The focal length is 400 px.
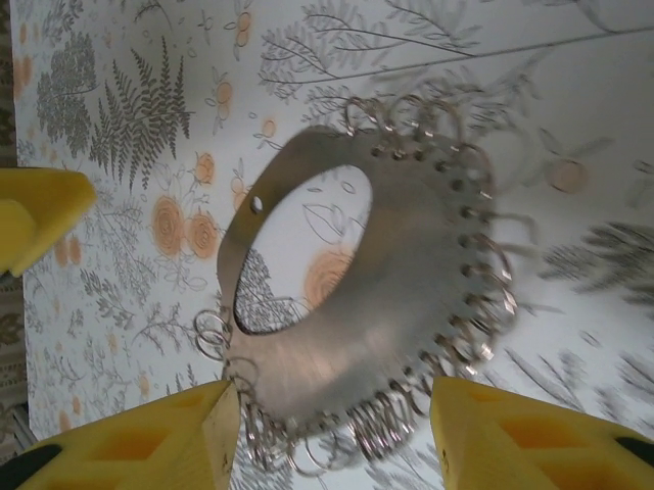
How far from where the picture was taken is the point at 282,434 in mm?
207

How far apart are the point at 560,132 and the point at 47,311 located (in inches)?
20.51

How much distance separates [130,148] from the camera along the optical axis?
0.954 feet

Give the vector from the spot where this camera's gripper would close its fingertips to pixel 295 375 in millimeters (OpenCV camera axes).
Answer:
(-18, 29, 104)

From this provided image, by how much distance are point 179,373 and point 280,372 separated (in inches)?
4.08

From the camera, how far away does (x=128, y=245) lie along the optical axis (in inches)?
12.00

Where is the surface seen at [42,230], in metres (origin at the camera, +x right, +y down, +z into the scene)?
(-0.143, -0.007, 0.197)

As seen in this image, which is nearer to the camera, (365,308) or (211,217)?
(365,308)

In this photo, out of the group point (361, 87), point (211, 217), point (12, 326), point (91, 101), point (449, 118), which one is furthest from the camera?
point (12, 326)

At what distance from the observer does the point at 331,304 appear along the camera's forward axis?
179 mm

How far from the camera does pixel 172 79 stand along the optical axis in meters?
0.249

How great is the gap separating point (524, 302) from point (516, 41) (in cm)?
8.3

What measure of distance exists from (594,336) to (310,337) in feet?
0.377

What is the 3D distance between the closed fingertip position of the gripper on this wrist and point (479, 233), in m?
0.076

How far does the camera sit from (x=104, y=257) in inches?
13.18

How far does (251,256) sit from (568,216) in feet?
0.484

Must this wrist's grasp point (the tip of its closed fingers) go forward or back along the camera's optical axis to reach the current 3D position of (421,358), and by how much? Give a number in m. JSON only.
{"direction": "forward", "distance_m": 0.060}

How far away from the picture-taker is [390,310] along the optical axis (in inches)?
6.30

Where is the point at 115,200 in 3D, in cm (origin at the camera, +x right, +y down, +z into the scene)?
(-16.9, -3.5, 31.2)

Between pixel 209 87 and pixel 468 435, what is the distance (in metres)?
0.218

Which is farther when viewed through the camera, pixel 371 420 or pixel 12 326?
pixel 12 326

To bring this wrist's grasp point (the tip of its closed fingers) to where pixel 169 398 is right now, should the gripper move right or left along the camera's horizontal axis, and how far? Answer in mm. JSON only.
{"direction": "left", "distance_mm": 34}

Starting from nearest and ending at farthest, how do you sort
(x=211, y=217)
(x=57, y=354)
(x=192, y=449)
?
(x=192, y=449) < (x=211, y=217) < (x=57, y=354)

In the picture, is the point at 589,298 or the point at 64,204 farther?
the point at 64,204

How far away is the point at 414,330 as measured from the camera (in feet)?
0.505

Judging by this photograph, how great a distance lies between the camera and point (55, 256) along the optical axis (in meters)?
0.415

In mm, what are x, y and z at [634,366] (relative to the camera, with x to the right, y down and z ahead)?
(85, 34, 111)
